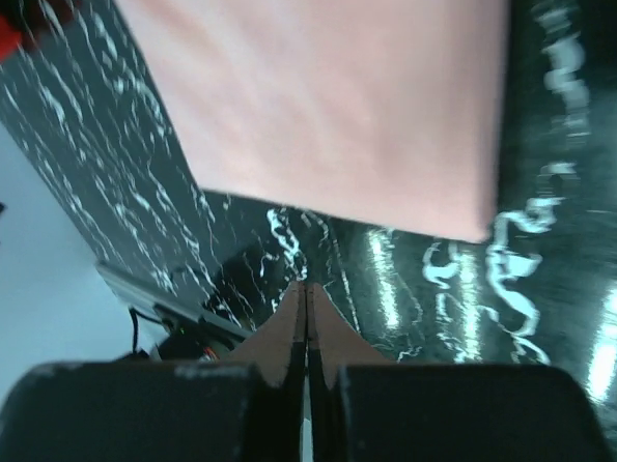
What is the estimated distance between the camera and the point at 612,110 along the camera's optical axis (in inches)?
5.67

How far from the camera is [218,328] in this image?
567 millimetres

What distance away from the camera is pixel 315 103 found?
19.4 cm

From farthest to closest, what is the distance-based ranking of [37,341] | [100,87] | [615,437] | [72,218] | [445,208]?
[37,341]
[72,218]
[100,87]
[615,437]
[445,208]

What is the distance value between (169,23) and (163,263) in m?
0.38

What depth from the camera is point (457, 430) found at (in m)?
0.03

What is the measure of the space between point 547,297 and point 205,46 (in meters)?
0.23

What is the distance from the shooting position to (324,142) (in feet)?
0.66

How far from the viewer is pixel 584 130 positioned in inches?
6.03

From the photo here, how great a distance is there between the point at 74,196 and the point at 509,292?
24.09 inches

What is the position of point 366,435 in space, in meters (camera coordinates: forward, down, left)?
(0.031, 0.016, -0.004)

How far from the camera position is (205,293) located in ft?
1.70

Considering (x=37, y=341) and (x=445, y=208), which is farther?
(x=37, y=341)

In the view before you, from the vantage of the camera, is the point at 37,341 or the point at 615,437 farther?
the point at 37,341

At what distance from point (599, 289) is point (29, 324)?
0.86 metres

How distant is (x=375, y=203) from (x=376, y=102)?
2.04 inches

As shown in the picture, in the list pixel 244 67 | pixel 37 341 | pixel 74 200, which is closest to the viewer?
pixel 244 67

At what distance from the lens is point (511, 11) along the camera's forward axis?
14.5 cm

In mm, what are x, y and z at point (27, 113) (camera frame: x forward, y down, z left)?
(514, -150, 357)

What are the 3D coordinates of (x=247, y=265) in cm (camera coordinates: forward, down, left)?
(39.6, 3.4, 5.9)

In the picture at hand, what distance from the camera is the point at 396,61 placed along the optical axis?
16.0cm

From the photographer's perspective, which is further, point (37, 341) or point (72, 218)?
point (37, 341)

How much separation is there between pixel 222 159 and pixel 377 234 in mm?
113
